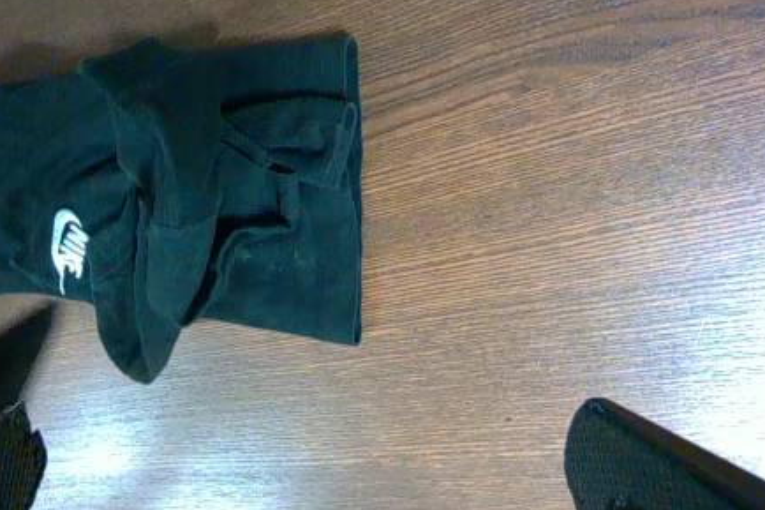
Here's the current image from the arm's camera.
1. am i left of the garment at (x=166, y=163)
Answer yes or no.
no
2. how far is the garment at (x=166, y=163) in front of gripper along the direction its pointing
174 millimetres
